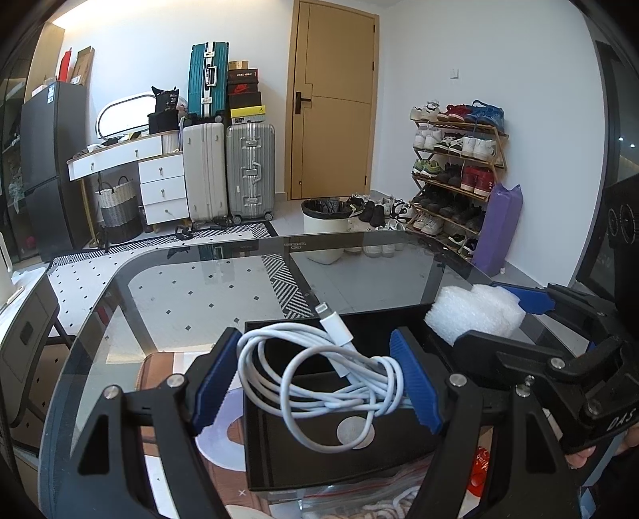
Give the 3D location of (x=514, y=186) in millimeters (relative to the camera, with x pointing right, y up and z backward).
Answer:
(1190, 482, -1076)

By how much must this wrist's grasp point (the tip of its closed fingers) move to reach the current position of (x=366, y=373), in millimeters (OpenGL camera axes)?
(22, -13, 32)

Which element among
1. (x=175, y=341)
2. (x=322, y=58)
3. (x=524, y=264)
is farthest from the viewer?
(x=322, y=58)

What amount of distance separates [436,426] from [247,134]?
5.737ft

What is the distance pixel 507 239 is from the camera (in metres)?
1.14

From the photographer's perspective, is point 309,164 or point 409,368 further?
point 309,164

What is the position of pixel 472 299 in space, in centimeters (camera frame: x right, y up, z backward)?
(7.2, -1.6, -9.7)

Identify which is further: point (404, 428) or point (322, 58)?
point (322, 58)

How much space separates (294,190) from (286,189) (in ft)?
0.26

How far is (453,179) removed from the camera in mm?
1321

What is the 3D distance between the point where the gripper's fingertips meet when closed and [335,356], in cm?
3.2

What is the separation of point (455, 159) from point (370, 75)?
1389mm

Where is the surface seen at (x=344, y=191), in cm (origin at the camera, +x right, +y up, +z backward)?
(27.8, 78.7, -249.7)

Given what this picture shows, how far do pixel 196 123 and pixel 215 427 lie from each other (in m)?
1.78

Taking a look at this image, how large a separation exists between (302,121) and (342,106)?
0.44m

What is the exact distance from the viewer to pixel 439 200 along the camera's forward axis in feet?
5.01

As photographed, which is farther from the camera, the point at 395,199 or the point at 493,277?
the point at 395,199

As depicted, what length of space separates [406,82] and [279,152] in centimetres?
136.4

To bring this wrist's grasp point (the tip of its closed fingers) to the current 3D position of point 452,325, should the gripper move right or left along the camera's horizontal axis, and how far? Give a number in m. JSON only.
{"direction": "right", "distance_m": 0.060}

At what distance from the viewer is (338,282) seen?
38.9 centimetres

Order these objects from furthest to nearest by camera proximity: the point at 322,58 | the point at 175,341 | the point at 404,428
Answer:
the point at 322,58
the point at 175,341
the point at 404,428

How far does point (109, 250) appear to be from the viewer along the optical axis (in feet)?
4.33

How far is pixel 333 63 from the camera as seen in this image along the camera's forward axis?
1.74 metres

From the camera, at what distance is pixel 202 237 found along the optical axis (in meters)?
1.53

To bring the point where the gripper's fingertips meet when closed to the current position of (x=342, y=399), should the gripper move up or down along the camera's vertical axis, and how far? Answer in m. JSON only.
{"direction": "down", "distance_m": 0.028}

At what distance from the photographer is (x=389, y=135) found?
6.836 feet

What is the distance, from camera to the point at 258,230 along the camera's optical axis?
164.1 cm
